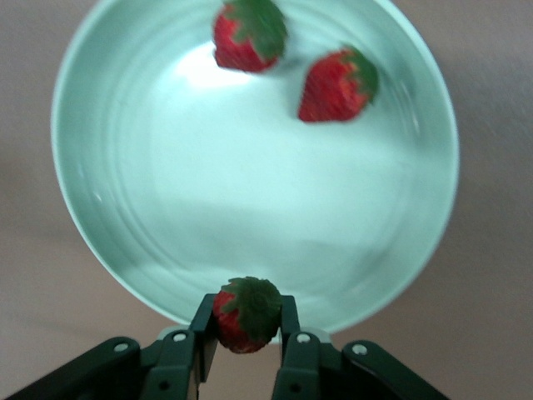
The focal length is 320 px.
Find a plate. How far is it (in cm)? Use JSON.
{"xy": [250, 192], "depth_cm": 18.0}
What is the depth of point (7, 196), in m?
0.209
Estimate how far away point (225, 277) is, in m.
0.202
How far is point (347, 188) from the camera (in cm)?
17.1
